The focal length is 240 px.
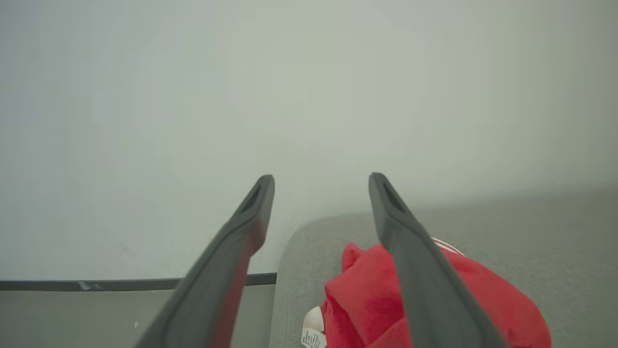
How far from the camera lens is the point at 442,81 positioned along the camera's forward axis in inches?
16.10

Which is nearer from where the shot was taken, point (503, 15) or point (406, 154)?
point (503, 15)

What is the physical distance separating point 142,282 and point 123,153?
42.8 centimetres

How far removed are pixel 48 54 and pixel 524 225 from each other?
89.5cm

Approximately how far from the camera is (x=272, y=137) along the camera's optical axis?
48.6 cm

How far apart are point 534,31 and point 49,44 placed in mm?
829

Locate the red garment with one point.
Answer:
(367, 290)

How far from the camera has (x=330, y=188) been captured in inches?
21.43

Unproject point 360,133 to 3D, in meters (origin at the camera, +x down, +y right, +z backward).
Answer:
(-0.078, 0.100, -0.472)

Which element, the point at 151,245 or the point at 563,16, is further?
the point at 151,245

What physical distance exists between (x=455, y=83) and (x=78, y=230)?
39.33 inches

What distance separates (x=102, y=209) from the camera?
0.610 m

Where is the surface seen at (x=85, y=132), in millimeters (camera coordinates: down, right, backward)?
(-88, -486, -497)

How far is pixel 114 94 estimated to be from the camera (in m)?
0.451

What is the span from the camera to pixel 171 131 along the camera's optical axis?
488 millimetres

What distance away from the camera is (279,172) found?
20.83 inches

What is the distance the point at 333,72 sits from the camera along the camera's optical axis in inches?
16.24

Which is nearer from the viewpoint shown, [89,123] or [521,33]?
[521,33]
